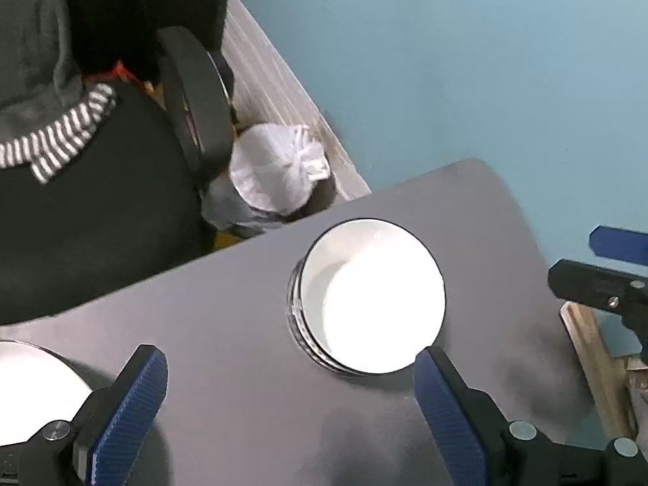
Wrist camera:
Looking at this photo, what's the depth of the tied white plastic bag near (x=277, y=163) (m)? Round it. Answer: 0.78 m.
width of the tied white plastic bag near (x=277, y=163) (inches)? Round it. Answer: 8 in.
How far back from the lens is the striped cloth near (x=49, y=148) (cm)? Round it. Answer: 56 cm.
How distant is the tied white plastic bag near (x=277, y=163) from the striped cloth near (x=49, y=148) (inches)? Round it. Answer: 17 in.
